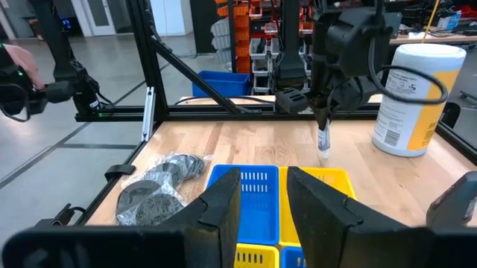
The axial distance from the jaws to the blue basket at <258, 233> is 7.8 inches.
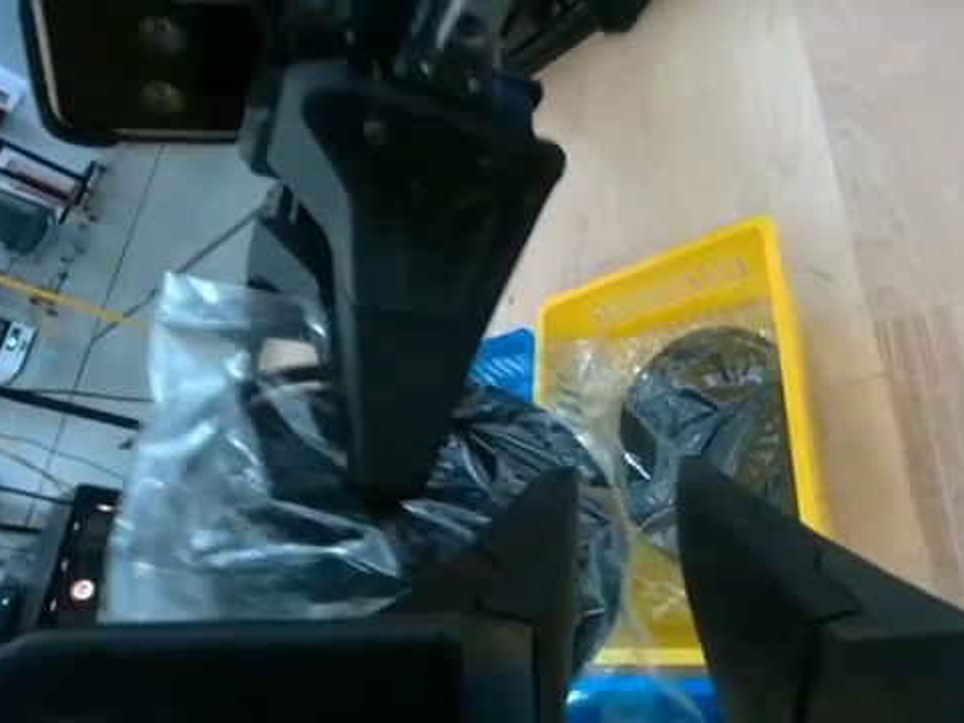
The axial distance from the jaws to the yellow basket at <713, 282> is 6.4 inches.
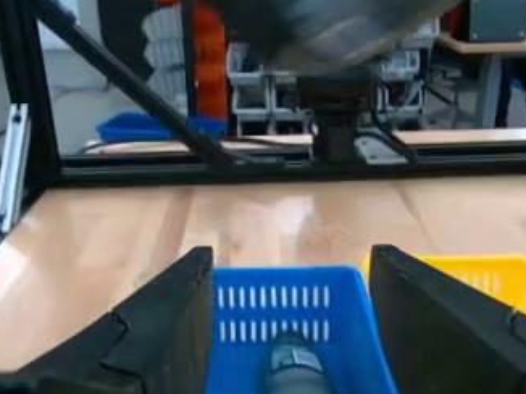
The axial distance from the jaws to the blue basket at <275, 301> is 8.0 inches.
